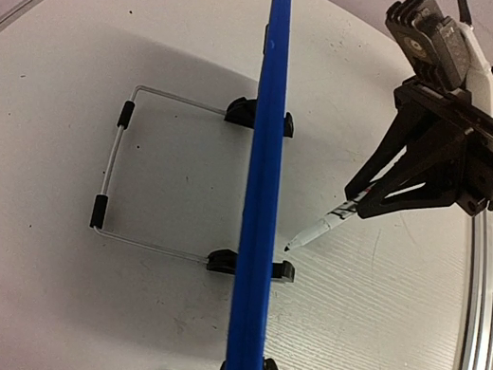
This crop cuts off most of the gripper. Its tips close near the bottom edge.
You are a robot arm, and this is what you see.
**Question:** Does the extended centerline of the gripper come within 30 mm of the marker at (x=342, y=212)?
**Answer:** Nope.

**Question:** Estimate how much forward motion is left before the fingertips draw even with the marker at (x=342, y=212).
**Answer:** 11.6 cm.

